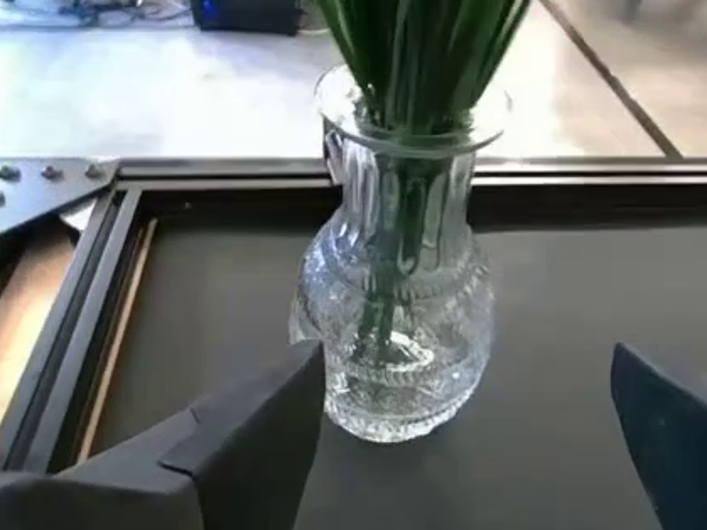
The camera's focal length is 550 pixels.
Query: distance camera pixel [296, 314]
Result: It's roughly 0.18 metres from the lens.
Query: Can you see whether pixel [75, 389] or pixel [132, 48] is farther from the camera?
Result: Pixel [132, 48] is farther.
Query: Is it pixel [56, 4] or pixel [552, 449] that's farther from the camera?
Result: Pixel [56, 4] is the more distant one.
